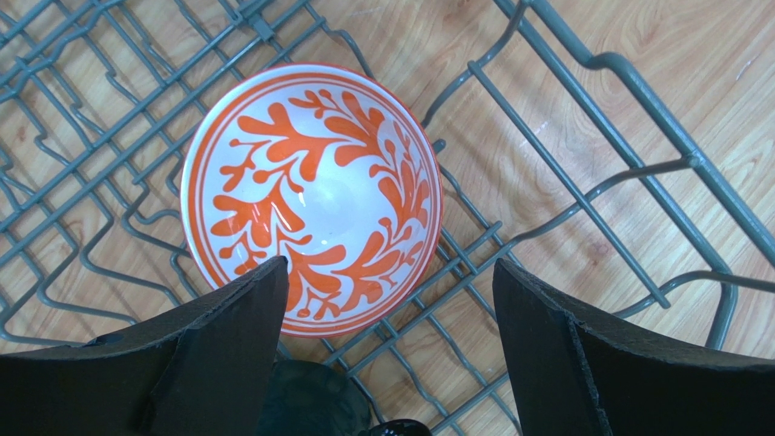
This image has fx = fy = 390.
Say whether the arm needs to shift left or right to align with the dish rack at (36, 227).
left
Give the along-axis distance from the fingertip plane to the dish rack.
68 mm
